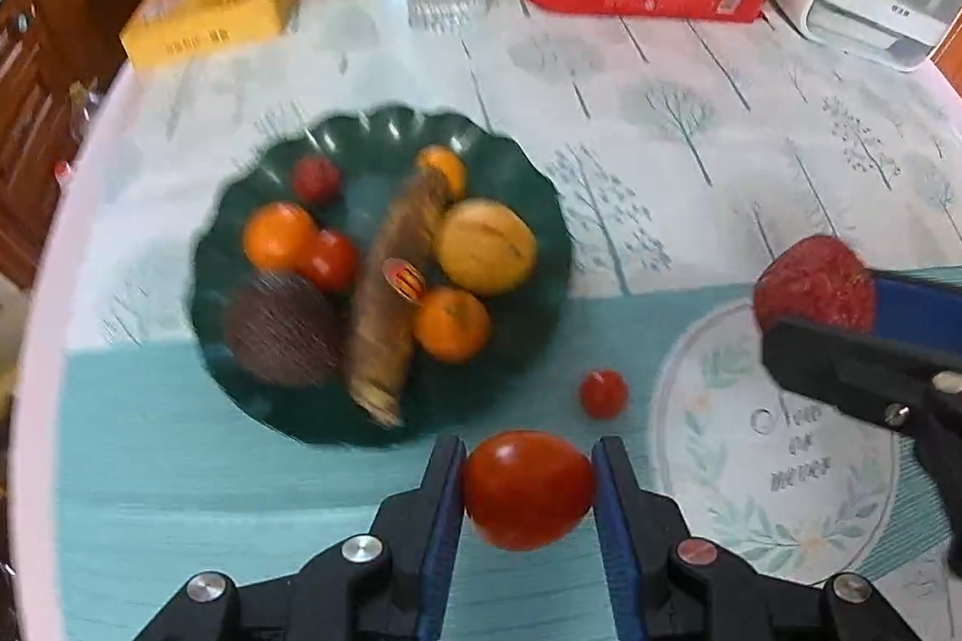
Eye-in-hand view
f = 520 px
- If the ratio of the length of the orange near x=450, y=318 to the length of the dark green leaf-shaped plate near x=375, y=146 were reported as greater than 1, would that be an error?
= yes
- If a label said the dark green leaf-shaped plate near x=375, y=146 is longer than the orange near x=450, y=318, would the label be inaccurate?
= no
